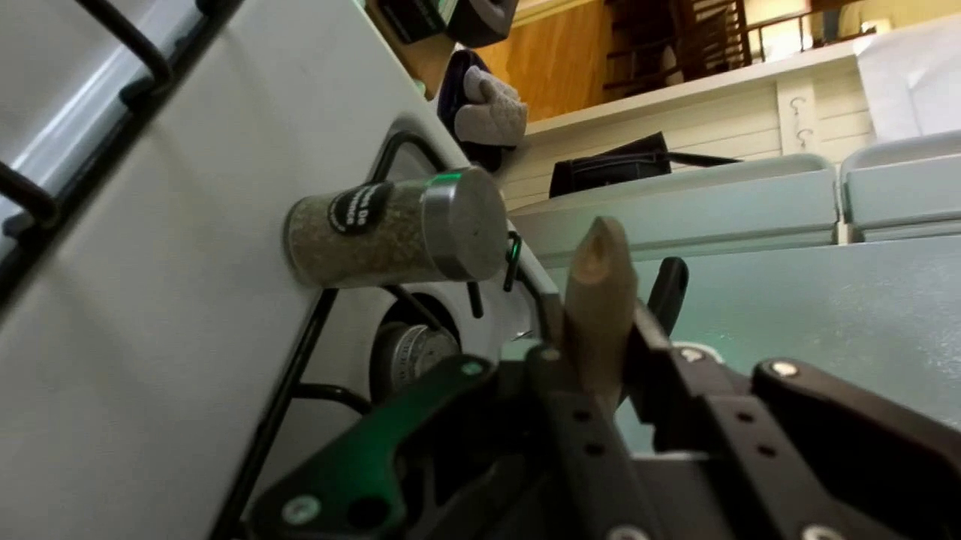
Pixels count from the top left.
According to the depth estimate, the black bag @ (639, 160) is 58.7 in from the camera.
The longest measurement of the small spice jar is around 3.8 in.
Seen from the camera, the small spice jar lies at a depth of 8.1 in.
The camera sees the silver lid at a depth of 8.1 in.
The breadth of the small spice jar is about 1.6 in.
